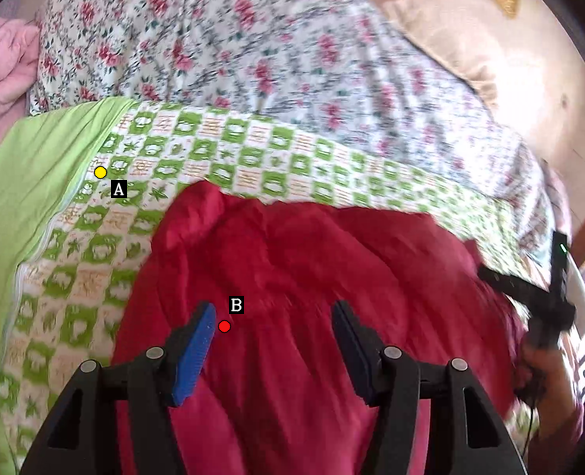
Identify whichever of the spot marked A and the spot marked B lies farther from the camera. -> the spot marked A
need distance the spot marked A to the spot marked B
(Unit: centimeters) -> 31.3 centimeters
